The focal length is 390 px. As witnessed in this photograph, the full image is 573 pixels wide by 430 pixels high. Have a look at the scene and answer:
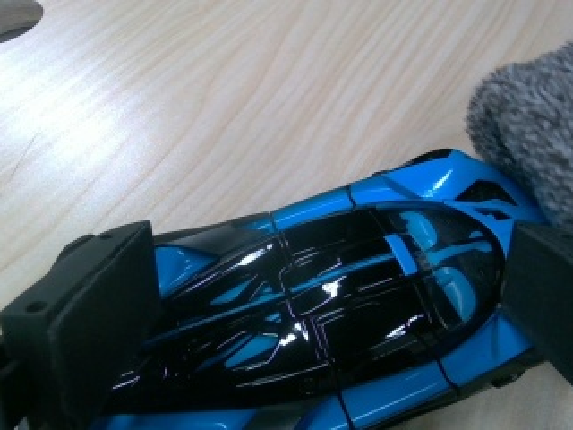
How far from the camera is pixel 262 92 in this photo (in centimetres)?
18.1

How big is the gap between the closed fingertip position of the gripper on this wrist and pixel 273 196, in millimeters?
42

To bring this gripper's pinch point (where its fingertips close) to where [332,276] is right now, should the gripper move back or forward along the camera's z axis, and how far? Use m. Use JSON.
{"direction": "back", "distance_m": 0.023}

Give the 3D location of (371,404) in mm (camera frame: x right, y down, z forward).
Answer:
(19, 42, 85)

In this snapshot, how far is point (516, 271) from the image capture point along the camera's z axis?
0.266 feet

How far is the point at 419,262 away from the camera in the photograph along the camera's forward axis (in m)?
0.092

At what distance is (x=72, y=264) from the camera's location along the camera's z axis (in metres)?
0.069

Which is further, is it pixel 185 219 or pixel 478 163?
pixel 185 219

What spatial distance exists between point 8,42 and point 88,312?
22.2cm

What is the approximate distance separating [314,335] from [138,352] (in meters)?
0.037

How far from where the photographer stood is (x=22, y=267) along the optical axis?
0.449 feet

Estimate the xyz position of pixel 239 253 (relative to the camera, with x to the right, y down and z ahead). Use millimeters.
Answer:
(-12, 10, 101)

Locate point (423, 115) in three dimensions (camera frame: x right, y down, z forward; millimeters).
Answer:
(60, -43, 168)

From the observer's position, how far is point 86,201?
15.1cm

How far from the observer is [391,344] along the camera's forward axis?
0.086 m

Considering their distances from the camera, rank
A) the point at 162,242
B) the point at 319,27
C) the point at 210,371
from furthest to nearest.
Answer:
1. the point at 319,27
2. the point at 162,242
3. the point at 210,371

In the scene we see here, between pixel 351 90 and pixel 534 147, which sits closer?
pixel 534 147

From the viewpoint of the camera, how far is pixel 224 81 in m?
0.187

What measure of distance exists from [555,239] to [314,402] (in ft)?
0.198

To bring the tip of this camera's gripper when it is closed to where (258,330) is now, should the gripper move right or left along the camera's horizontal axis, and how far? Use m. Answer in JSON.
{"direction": "left", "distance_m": 0.018}

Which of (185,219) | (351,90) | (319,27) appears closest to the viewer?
(185,219)

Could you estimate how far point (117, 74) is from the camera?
0.194 m

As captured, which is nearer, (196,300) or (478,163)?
(196,300)

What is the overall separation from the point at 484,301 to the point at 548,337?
2.2cm

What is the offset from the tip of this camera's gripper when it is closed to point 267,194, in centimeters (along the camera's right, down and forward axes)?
(-1.8, -1.5, 3.6)

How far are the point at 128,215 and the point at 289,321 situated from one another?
0.288 ft

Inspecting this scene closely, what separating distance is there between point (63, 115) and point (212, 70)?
0.235 feet
